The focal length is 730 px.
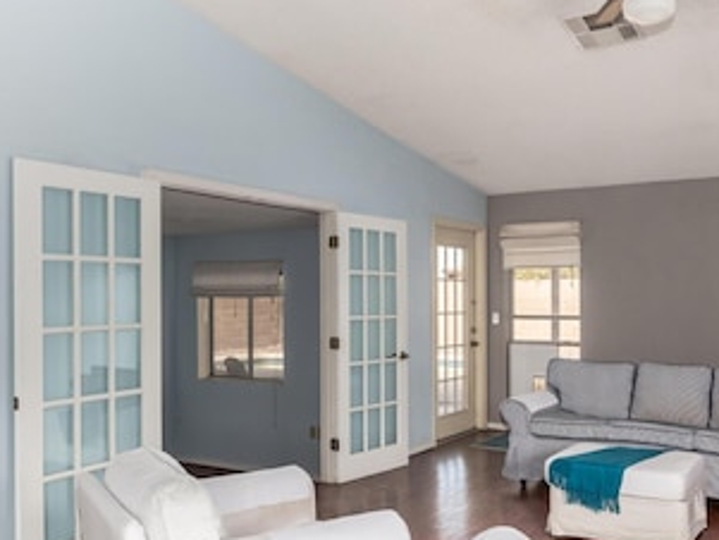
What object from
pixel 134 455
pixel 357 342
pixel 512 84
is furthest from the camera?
pixel 357 342

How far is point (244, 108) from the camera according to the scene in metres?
4.71

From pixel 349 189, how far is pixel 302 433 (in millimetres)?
1930

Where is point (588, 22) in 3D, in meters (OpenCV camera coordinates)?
(0.92, -0.99, 2.84)

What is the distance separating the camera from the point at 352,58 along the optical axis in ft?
15.1

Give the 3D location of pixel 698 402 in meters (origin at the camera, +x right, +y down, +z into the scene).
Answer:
(2.35, 0.92, 4.77)

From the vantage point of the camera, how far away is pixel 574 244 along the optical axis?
6431 millimetres

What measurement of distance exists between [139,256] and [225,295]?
7.57 ft

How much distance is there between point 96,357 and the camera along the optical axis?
154 inches

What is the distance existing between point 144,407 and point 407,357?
2.26 m

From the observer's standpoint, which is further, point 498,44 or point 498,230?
point 498,230

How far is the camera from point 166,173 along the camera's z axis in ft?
14.0

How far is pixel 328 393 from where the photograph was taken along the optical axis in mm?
5300

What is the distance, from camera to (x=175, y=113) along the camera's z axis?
14.2 ft

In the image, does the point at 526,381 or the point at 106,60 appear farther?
the point at 526,381

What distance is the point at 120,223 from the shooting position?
158 inches

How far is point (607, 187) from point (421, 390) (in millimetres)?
2423

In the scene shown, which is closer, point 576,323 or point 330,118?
point 330,118

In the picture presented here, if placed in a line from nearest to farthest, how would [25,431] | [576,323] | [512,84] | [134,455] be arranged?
[134,455], [25,431], [512,84], [576,323]

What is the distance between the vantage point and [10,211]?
3.64 meters

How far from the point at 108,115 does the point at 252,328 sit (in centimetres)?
261

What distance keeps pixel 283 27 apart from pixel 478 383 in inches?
152

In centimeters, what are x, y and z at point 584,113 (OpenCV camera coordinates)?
(156, -108, 488)
